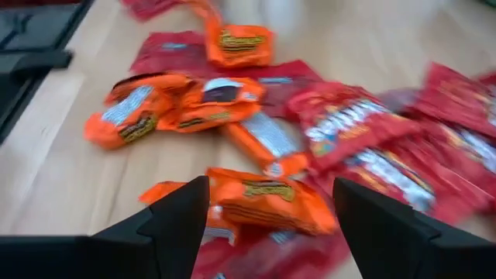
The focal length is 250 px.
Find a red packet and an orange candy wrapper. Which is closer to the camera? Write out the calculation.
Red packet: pixel (349, 124), depth ~ 16.1 cm
Orange candy wrapper: pixel (277, 204), depth ~ 13.6 cm
Depths: 13.6 < 16.1
Answer: orange candy wrapper
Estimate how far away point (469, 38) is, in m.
0.24
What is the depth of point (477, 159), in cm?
15.3
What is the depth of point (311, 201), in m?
0.15
